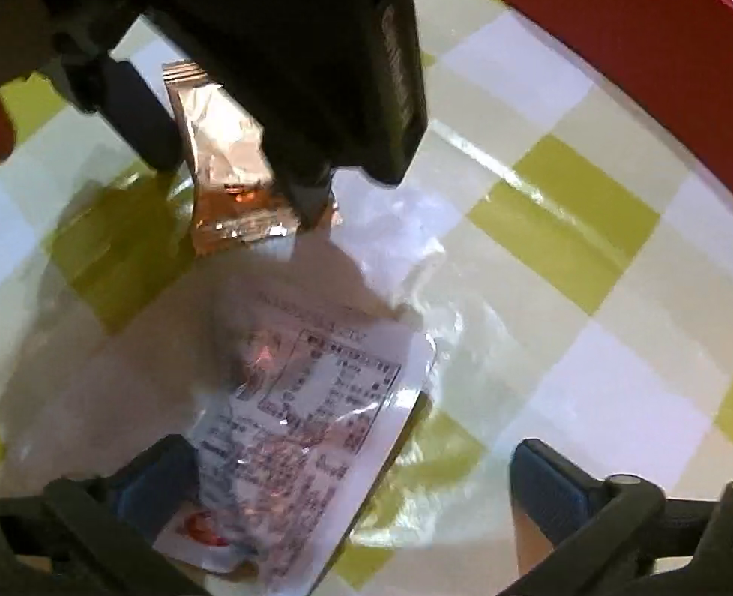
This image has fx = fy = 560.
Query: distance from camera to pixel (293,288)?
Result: 16.4 centimetres
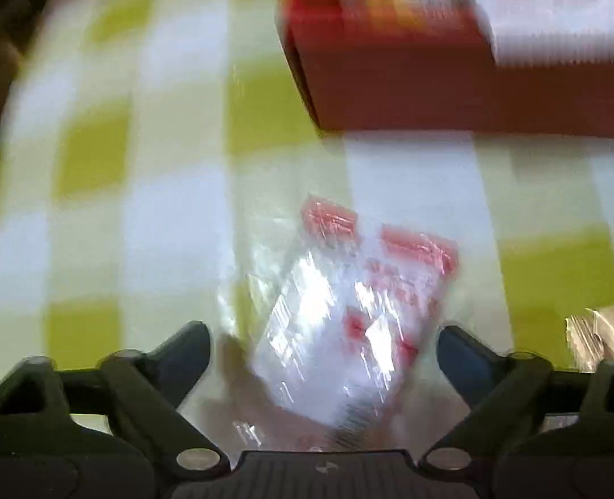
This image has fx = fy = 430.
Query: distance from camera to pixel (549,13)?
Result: 9.6 centimetres
